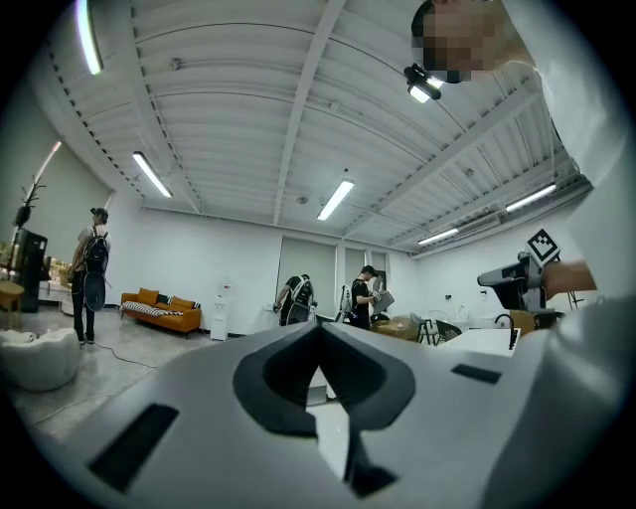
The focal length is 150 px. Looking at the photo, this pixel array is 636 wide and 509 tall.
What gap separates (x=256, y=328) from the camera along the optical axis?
118.09 inches

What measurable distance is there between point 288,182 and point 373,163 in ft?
4.512

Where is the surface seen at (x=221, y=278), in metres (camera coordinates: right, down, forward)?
(-2.128, 0.590, 2.958)

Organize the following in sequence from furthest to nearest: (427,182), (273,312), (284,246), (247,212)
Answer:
(284,246) → (247,212) → (273,312) → (427,182)

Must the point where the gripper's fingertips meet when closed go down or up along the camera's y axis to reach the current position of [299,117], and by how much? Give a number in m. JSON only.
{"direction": "up", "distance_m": 1.413}

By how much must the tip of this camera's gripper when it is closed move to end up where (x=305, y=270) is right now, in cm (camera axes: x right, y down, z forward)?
(-31.8, 42.6, 368.9)

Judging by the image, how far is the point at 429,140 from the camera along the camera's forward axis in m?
1.369

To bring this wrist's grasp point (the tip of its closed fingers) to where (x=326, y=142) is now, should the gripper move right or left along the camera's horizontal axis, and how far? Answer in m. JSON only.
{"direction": "right", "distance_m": 0.102}

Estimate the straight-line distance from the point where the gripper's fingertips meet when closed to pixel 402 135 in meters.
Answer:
2.204

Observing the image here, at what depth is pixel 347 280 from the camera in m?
4.051

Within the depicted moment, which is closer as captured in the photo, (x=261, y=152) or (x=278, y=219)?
(x=261, y=152)

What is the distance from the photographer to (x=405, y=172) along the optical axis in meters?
1.959

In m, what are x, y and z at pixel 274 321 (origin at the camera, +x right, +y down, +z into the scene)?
(-0.857, 1.389, 2.783)

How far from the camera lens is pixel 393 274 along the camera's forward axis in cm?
435.4

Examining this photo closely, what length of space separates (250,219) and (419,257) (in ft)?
17.385

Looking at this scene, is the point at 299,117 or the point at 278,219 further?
the point at 278,219

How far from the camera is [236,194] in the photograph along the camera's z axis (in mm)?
2654

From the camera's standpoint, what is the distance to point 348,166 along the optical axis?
6.567 feet

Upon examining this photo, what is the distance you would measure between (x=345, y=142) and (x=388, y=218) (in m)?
2.155

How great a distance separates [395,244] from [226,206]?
4638 mm

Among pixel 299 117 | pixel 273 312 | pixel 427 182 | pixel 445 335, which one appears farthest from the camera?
pixel 273 312

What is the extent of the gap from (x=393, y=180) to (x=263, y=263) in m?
3.155

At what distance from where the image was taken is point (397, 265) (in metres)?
4.501

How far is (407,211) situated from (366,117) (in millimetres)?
2272

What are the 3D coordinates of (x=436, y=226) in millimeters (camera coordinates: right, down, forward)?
(2893, -633, 3074)

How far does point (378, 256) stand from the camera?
4.582 m

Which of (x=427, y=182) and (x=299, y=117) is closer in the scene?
(x=299, y=117)
